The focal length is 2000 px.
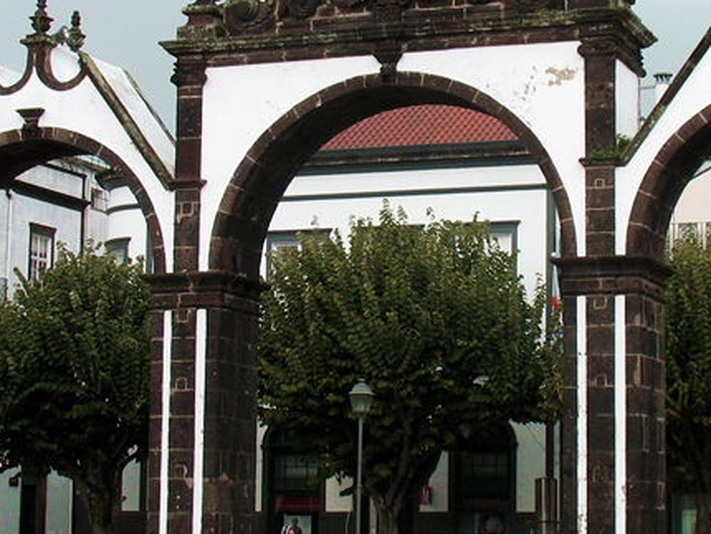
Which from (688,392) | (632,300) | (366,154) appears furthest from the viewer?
(366,154)

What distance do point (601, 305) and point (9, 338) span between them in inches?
801

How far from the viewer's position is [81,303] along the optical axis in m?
38.3

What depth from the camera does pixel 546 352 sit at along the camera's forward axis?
3674cm

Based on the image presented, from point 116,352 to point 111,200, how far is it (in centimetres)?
1317

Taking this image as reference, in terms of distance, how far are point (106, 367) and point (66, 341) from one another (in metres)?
0.98

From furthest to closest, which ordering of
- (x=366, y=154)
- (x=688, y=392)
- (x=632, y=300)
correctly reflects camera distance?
(x=366, y=154) → (x=688, y=392) → (x=632, y=300)

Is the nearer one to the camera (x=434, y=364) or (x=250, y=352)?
(x=250, y=352)

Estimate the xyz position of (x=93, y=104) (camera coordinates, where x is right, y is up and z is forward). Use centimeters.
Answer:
(-293, 182, 2265)

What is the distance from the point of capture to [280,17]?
857 inches

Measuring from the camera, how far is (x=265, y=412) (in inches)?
1465

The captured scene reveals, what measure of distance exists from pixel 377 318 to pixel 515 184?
6470 mm

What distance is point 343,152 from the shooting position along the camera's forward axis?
1696 inches

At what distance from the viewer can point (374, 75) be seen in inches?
835

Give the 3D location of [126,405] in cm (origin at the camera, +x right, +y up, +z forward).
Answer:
(-427, -259, 3789)

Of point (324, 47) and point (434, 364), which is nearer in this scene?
point (324, 47)

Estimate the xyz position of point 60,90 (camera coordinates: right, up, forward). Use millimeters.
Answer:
(-3312, 1993, 22766)

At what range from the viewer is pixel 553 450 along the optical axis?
128ft

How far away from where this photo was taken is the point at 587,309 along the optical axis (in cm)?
2006

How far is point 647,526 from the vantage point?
19.7 m

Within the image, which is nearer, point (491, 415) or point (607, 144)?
point (607, 144)

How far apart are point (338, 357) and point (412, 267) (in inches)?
84.4

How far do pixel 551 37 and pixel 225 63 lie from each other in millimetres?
3756
